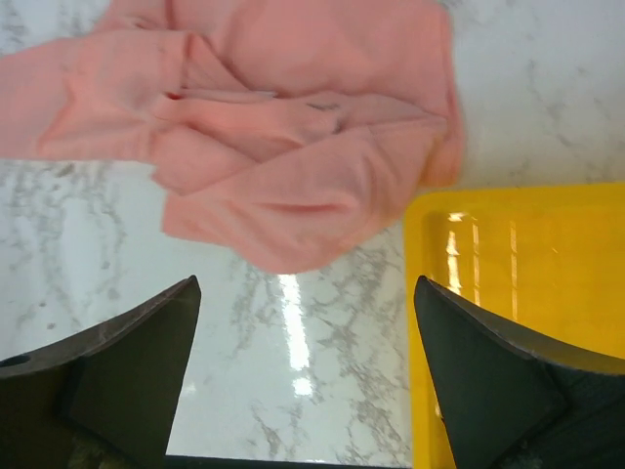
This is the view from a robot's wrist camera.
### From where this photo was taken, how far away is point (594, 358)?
Around 7.4 centimeters.

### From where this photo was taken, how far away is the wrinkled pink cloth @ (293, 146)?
Around 28.2 centimeters.

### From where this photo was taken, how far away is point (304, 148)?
Around 27.2 centimeters.

